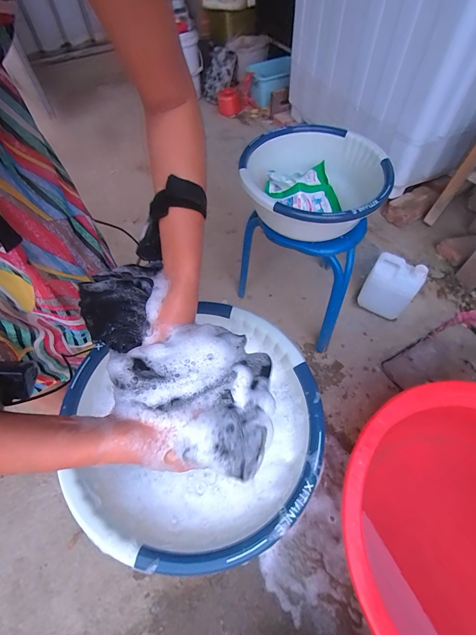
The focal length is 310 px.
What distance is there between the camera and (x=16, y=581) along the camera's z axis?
30.31 inches

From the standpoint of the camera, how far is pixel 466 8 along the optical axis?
2.997ft

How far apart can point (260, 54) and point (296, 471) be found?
8.147 ft

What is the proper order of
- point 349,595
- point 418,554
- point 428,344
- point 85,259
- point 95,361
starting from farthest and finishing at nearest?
point 428,344 > point 418,554 > point 349,595 > point 85,259 > point 95,361

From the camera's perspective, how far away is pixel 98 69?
72.05 inches

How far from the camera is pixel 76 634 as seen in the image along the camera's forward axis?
0.72m

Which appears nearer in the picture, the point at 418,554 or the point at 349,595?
the point at 349,595

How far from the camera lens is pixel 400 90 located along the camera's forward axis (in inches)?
44.95

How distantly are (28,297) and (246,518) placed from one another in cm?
50.4

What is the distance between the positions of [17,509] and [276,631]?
724mm

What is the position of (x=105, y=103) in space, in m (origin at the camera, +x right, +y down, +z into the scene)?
(-0.773, -1.243, 1.828)

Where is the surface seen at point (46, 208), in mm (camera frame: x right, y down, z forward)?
(-311, -177, 510)

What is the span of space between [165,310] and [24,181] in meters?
0.35

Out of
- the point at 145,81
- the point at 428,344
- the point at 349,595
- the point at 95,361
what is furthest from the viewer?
the point at 428,344

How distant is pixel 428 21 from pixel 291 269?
87.2cm

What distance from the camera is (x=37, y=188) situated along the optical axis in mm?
495

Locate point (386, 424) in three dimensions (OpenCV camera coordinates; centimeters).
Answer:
(33.4, 23.9, 70.5)

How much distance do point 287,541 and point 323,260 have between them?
0.95 meters

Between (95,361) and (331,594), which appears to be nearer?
(95,361)

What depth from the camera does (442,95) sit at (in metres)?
1.10

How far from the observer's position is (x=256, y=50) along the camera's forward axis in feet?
6.53

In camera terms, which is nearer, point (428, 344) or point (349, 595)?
point (349, 595)

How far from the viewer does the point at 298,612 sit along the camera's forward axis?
0.74m
